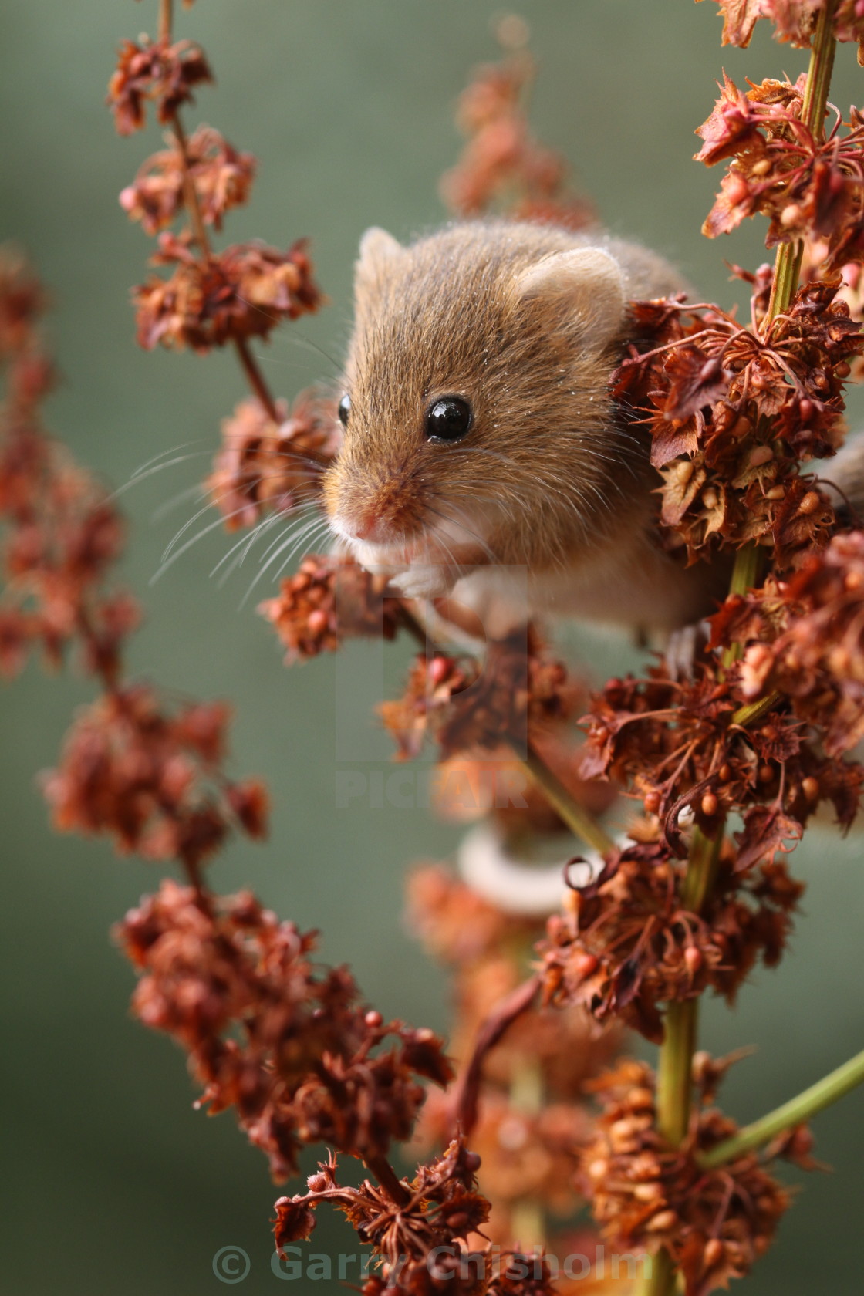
**Question:** So how far away from us is the harvest mouse near [507, 430] in this picture, in centimeters? Tell me briefly.
**Answer:** 12.5 cm from the camera.

**Question:** Please work out how wide the harvest mouse near [507, 430] is. Use centimeters. Tell me briefly.
**Answer:** The harvest mouse near [507, 430]: about 2.9 cm.

